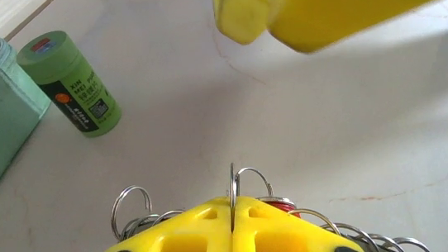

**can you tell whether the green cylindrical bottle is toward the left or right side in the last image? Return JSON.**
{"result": "left"}

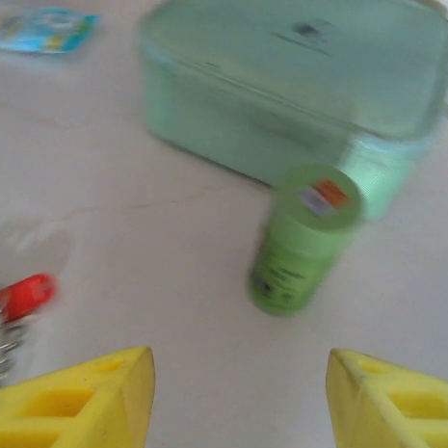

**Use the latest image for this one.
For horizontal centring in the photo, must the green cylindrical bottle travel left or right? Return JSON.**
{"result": "left"}

